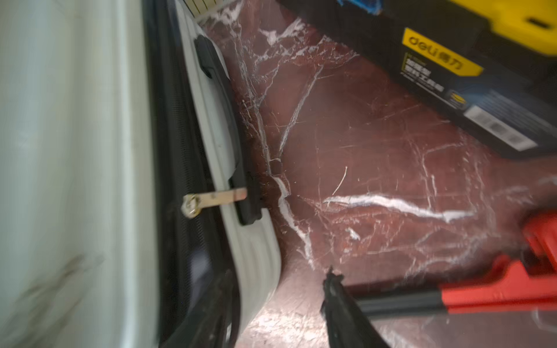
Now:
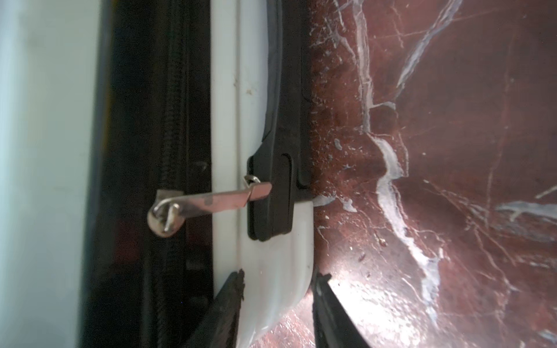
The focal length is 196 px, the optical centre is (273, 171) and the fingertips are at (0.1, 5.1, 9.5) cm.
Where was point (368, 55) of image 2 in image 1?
[264, 134]
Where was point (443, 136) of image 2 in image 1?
[300, 173]
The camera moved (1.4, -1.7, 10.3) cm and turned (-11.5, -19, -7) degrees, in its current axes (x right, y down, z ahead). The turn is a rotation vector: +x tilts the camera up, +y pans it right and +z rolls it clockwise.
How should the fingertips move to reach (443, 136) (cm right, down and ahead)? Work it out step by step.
Same point in image 1: (300, 173)
Lens distortion: small
With the camera's turn undone = (300, 173) rotated by (11.5, 19, 7) degrees = (376, 139)
Parallax in x = 376 − 443 = -67 px
Pixels from centre = 376 − 273 = 103 px
Depth = (focal length × move right − pixels from centre × move ahead) ÷ parallax = (196 × 1.4 − 103 × 10.3) ÷ (-67) = (274.4 − 1060.9) ÷ (-67) = -786.5 ÷ (-67) = 11.7 cm
Right of the camera = (x − centre x) × depth ÷ focal length = (443 − 273) × 11.7 ÷ 196 = 10.1 cm
Down from the camera = (y − centre y) × depth ÷ focal length = (136 − 171) × 11.7 ÷ 196 = -2.1 cm
From the fingertips = (right, down, depth) − fingertips = (10.1, -2.1, 11.7) − (0.1, 5.1, 9.5) = (10.0, -7.2, 2.2) cm
Between the fingers? no
